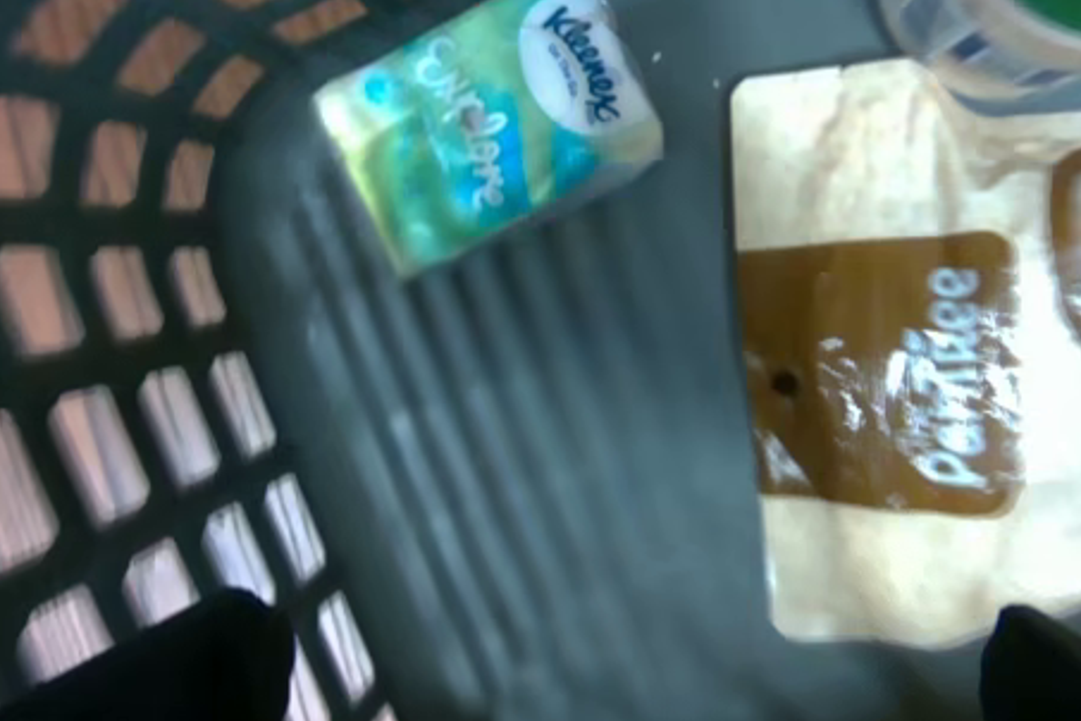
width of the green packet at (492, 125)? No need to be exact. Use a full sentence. The breadth of the green packet at (492, 125) is about 5 centimeters.
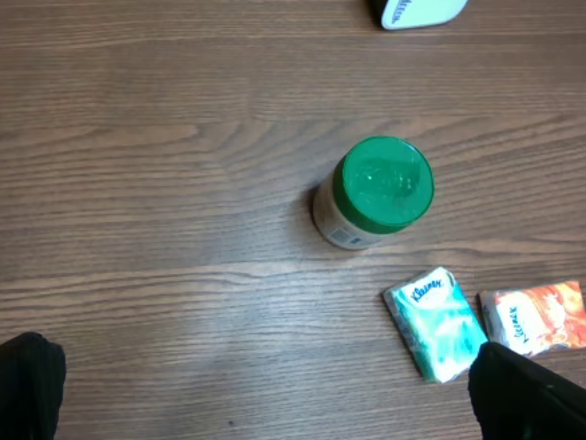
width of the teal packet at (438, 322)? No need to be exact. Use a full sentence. The breadth of the teal packet at (438, 322) is about 6 centimeters.
